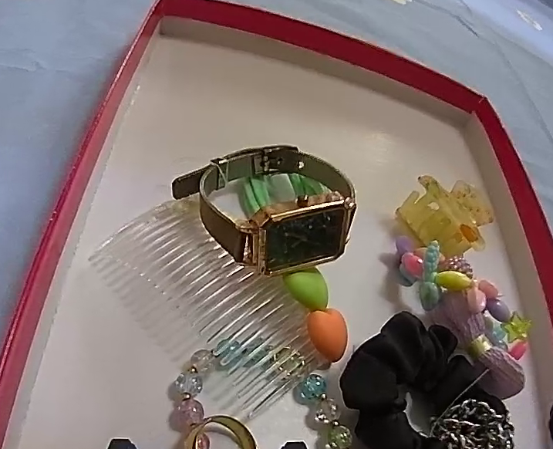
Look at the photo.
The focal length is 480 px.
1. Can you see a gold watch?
Yes.
